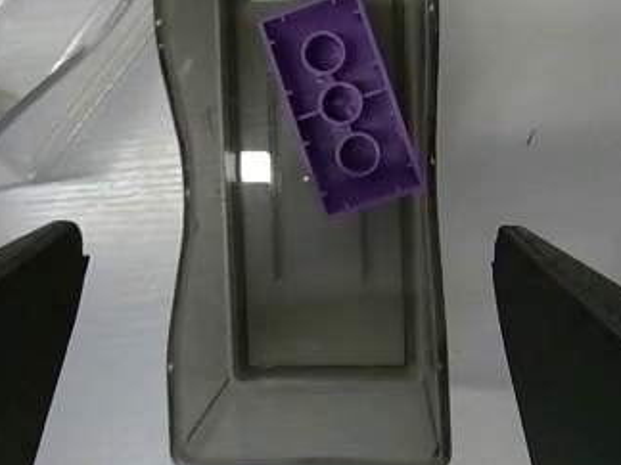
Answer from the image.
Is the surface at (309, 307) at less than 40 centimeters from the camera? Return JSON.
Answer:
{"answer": true}
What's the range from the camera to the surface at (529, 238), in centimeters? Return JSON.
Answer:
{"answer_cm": 13.4}
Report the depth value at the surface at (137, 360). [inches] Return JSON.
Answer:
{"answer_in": 11.4}
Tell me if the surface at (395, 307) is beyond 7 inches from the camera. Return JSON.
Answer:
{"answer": true}
